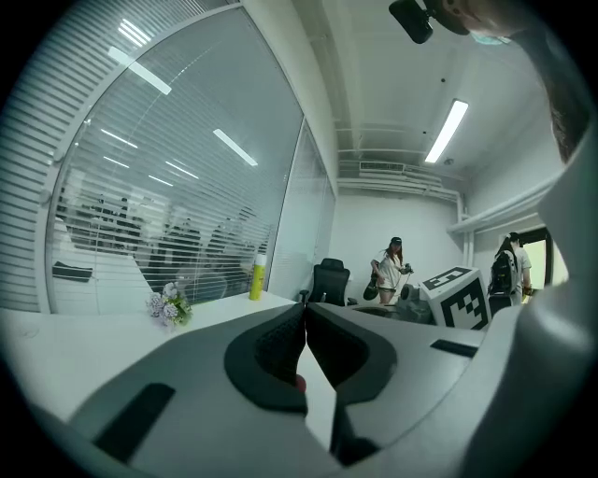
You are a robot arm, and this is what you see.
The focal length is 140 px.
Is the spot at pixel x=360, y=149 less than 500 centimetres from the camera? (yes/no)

yes

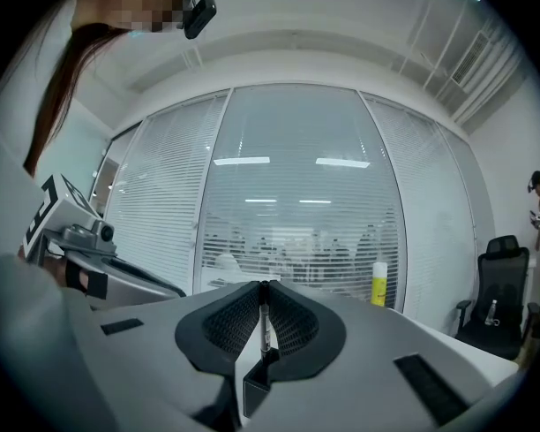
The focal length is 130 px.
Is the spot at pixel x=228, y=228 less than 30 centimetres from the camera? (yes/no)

no

